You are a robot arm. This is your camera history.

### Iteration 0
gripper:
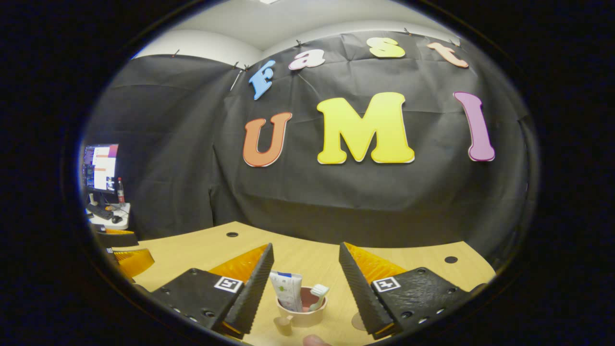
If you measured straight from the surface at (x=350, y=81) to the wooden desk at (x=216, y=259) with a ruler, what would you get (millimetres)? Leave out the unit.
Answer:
951

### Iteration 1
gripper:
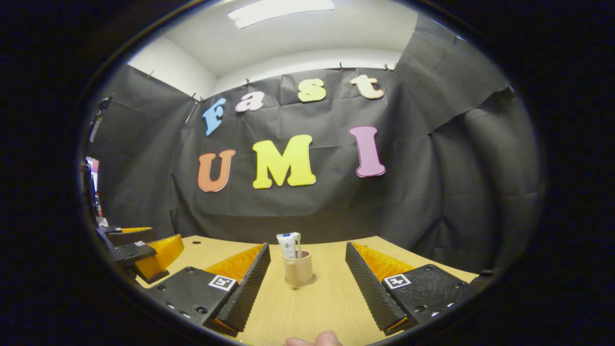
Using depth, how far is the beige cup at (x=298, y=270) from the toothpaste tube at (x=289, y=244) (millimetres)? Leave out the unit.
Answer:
84
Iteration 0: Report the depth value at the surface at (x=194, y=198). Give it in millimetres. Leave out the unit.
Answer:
749
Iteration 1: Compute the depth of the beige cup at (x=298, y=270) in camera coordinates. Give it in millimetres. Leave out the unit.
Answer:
323
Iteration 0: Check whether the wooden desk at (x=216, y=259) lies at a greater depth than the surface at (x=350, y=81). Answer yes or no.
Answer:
no
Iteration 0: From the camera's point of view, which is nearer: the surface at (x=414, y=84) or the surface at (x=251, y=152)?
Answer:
surface at (x=414, y=84)
